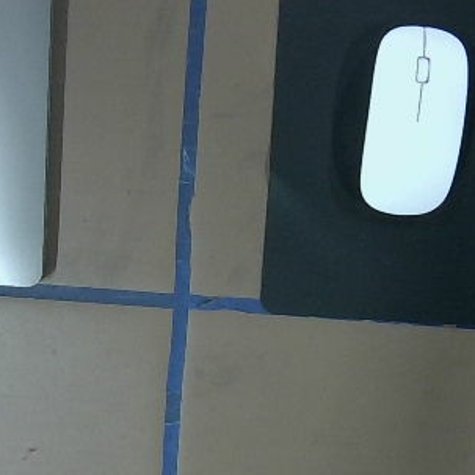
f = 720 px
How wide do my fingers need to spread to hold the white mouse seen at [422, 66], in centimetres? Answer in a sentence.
The true width of the white mouse seen at [422, 66] is 5.8 centimetres.
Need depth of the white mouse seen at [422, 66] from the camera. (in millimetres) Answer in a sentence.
The distance between the lens and the white mouse seen at [422, 66] is 433 millimetres.
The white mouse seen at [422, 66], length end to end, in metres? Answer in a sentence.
The longest side of the white mouse seen at [422, 66] is approximately 0.112 metres.
